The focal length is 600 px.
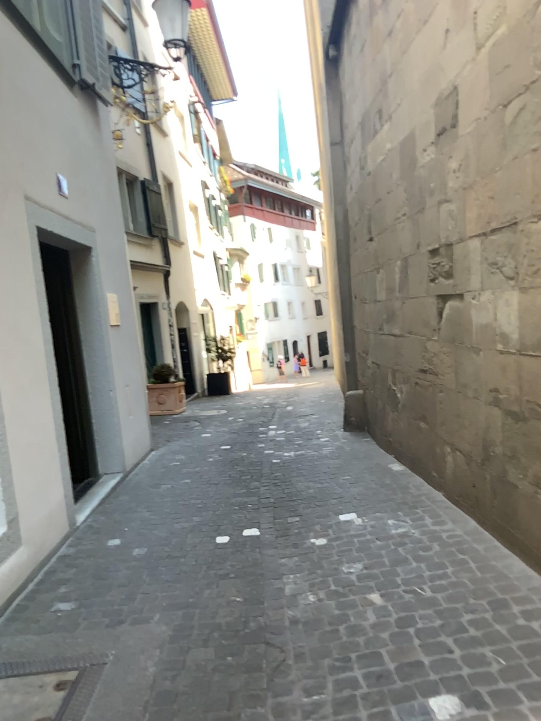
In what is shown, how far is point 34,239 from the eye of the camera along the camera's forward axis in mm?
3852

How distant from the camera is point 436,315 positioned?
390 cm

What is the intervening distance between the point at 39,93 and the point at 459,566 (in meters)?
4.15

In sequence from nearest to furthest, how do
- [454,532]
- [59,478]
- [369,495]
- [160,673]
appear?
[160,673]
[454,532]
[59,478]
[369,495]

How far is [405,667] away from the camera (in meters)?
2.20

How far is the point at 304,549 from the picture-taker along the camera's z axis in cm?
345

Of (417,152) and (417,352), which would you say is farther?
(417,352)

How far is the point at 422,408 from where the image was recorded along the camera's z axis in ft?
14.1

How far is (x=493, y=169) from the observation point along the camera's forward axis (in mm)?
2941

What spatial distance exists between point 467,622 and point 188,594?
1.34 metres

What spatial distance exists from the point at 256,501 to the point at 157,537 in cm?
90

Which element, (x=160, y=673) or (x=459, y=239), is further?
(x=459, y=239)

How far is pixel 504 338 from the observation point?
2.90 m

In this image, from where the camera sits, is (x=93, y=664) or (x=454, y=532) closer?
(x=93, y=664)

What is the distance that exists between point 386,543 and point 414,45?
3.19m

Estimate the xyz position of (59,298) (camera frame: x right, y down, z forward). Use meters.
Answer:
(-1.75, -0.49, 4.93)

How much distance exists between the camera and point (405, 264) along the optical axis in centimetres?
446

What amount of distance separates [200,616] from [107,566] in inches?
36.5

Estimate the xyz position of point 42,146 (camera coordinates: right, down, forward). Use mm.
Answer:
(-1648, -1523, 4312)

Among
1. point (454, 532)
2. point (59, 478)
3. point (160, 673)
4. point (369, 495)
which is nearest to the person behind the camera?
point (160, 673)

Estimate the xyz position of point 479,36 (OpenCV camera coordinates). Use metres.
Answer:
(1.04, -1.61, 3.00)

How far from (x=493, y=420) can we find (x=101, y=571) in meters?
2.30

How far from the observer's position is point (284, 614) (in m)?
2.71
